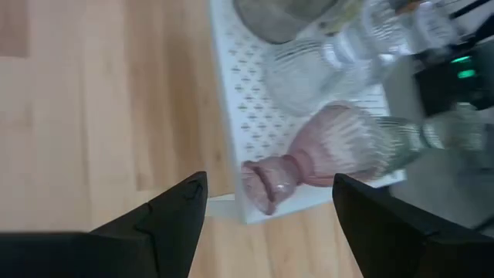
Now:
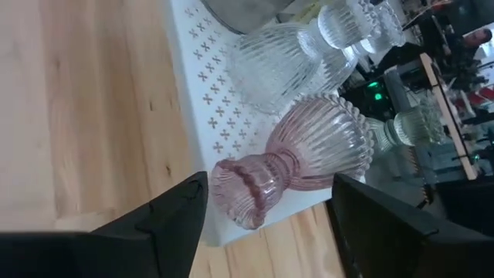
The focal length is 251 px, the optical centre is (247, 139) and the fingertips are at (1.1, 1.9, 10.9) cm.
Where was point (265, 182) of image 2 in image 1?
[278, 180]
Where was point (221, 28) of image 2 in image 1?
[258, 42]
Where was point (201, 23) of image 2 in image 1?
[239, 41]
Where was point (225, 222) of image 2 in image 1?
[251, 206]
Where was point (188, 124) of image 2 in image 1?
[225, 129]
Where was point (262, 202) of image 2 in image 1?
[273, 196]
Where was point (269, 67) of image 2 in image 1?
[298, 77]
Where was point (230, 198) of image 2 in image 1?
[255, 189]
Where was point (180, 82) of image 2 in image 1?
[220, 94]
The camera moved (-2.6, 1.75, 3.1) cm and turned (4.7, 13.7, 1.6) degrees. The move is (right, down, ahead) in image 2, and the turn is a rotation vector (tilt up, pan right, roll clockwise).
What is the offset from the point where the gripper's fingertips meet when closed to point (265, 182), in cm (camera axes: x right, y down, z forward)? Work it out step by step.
Same point in image 1: (278, 180)
Lens distortion: small
With the camera's turn undone = (278, 180) rotated by (-4.7, -13.7, -1.6) degrees = (219, 201)
Shift in x = 219 - 265 = -46 px
Pixels from centre = 219 - 247 = -28 px
Depth = (focal length · move right - pixels from centre · move ahead) / shift = (251 · (-2.6) - (-28) · 3.1) / (-46) = (-652.6 - (-86.8)) / (-46) = -565.8 / (-46) = 12.3 cm
Right of the camera = (x - centre x) · depth / focal length = (265 - 247) · 12.3 / 251 = 0.9 cm
Down from the camera = (y - centre y) · depth / focal length = (182 - 139) · 12.3 / 251 = 2.1 cm
From the fingertips = (right, down, depth) - fingertips = (0.9, 2.1, 12.3) - (1.1, 1.9, 10.9) = (-0.2, 0.2, 1.4) cm
Between the fingers? maybe
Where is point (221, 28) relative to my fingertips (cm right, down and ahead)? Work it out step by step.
Same point in image 1: (258, 42)
Lens distortion: small
With the camera's turn undone = (258, 42) rotated by (-4.7, -13.7, -1.6) degrees = (195, 64)
Shift in y = 64 - 28 = 36 px
Pixels from centre = 64 - 139 = -75 px
Depth = (focal length · move down - pixels from centre · move ahead) / shift = (251 · 1.75 - (-75) · 3.1) / 36 = (439.25 - (-232.5)) / 36 = 671.75 / 36 = 18.7 cm
Right of the camera = (x - centre x) · depth / focal length = (221 - 247) · 18.7 / 251 = -1.9 cm
Down from the camera = (y - centre y) · depth / focal length = (28 - 139) · 18.7 / 251 = -8.3 cm
From the fingertips = (right, down, depth) - fingertips = (-1.9, -8.3, 18.7) - (1.1, 1.9, 10.9) = (-3.0, -10.2, 7.8) cm
Between the fingers? no
